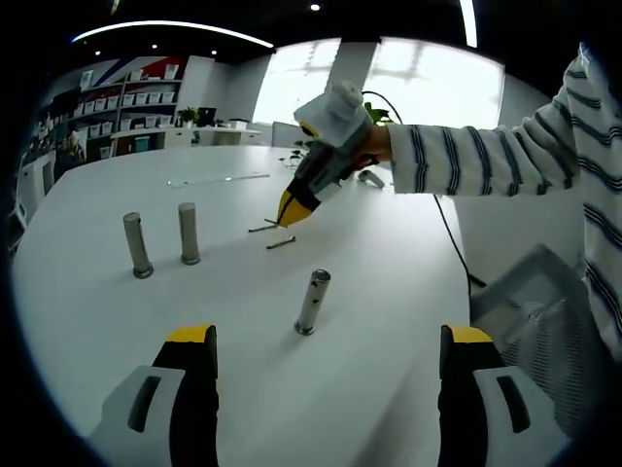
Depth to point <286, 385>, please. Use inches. 4.6 in
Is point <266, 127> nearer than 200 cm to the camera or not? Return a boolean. false
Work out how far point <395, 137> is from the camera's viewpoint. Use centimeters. 22.4 cm
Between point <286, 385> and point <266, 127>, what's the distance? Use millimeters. 4225 mm
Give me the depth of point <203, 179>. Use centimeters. 41.9 cm
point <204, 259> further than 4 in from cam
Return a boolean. true
